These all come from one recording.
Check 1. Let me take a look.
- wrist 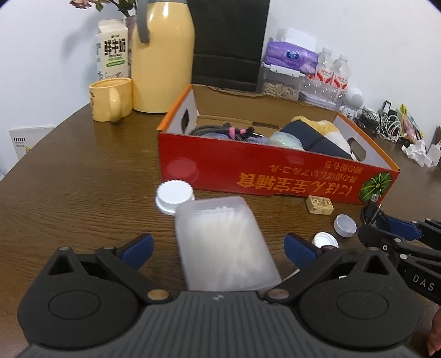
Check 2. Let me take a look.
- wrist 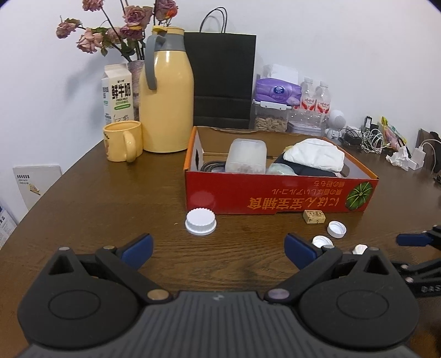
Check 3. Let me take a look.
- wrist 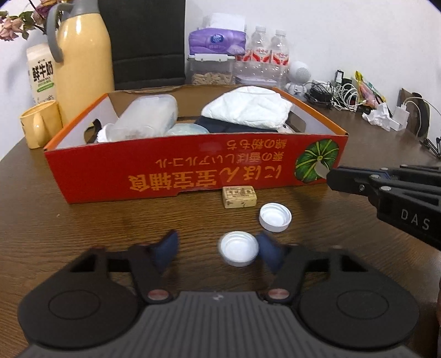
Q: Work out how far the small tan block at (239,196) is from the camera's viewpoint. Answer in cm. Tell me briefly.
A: It's about 19.8 cm away.
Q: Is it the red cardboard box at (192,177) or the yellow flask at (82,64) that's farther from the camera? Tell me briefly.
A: The more distant is the yellow flask.
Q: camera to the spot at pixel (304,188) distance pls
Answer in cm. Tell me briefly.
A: 23.1 cm, roughly.
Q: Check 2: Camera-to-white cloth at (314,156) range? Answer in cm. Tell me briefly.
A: Looks like 34.1 cm.
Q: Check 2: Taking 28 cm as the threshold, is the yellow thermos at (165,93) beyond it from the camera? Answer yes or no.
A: yes
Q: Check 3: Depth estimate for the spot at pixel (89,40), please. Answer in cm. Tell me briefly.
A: Roughly 26.2 cm.
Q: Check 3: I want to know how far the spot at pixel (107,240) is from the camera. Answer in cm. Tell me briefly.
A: About 16.0 cm from the camera.
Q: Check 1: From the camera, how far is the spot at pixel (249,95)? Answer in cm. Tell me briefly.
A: Close to 37.4 cm.
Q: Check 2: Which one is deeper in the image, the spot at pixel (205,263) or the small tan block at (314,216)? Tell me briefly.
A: The small tan block at (314,216).
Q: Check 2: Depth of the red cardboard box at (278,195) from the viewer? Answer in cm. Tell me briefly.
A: Around 28.1 cm.
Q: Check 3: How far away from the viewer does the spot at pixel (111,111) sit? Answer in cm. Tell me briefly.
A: Looks like 32.1 cm.
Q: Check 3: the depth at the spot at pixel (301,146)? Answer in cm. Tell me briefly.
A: It's 19.4 cm away.
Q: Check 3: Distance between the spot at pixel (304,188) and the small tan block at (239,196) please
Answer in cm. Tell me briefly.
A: About 8.8 cm, straight-line.
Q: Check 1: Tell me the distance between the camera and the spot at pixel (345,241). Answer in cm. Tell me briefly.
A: The depth is 19.9 cm.
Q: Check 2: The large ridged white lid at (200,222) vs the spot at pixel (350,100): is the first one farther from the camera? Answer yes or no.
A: no
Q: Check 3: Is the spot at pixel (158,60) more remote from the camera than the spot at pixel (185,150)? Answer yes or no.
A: yes
